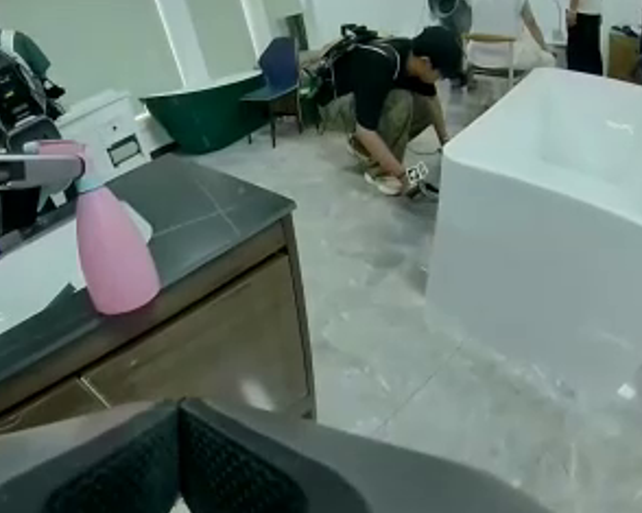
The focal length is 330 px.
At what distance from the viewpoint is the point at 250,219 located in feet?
1.685

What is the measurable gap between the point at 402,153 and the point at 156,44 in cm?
283.6

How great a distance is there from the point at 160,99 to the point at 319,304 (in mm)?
2527

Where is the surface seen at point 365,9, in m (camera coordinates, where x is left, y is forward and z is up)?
(-0.957, 4.553, 3.645)

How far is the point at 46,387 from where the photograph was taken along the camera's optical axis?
0.336 meters

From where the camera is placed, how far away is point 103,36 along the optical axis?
7.753 feet

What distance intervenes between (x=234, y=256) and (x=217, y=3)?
12.977 feet

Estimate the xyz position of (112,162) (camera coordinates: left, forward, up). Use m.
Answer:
(1.837, 2.508, 0.873)

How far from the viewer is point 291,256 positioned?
1.922 ft

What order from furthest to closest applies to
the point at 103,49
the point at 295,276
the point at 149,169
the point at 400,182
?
the point at 103,49 > the point at 400,182 > the point at 149,169 > the point at 295,276

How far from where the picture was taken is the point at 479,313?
123.0 centimetres

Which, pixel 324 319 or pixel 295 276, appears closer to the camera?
pixel 295 276

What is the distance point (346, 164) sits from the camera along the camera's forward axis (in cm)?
245.5

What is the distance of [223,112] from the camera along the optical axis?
2.955 meters

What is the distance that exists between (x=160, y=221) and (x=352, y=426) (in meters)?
0.886

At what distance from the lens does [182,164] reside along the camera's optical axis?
73.8 centimetres

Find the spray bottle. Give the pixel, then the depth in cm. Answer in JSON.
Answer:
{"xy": [116, 252], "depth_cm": 33.2}

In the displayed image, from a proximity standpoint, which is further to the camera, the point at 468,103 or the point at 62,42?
the point at 468,103
